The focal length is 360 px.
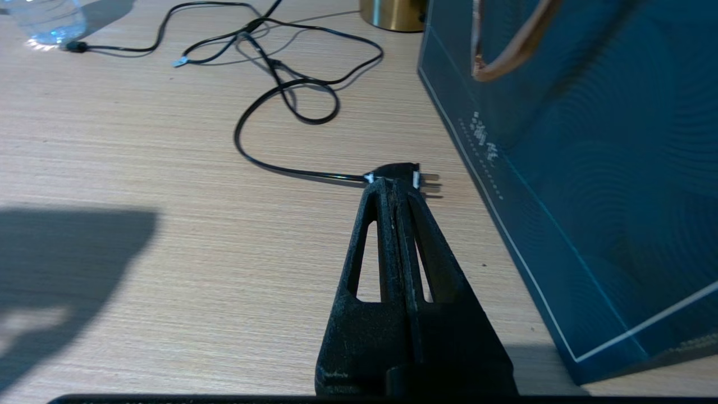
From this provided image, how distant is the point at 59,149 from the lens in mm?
315

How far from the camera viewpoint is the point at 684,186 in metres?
0.129

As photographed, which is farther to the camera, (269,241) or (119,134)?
(119,134)

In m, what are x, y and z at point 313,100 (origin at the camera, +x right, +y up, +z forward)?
(-0.045, 0.101, 0.360)

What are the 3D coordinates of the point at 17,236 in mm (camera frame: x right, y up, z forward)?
(-246, -25, 258)

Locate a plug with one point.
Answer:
(403, 171)

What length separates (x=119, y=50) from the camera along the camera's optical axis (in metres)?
0.420

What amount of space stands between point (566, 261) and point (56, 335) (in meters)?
0.298

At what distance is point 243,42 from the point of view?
0.427 m

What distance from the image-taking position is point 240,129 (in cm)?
33.2

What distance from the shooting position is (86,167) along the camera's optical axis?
0.988 ft

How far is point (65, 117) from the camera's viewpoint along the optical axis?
0.343 m

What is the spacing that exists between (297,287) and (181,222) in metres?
0.105

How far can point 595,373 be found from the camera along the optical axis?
7.23 inches

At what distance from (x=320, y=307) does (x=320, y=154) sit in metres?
0.138

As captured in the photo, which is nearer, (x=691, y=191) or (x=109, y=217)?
(x=691, y=191)

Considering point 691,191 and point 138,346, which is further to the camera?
point 138,346

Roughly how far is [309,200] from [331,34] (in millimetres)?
256
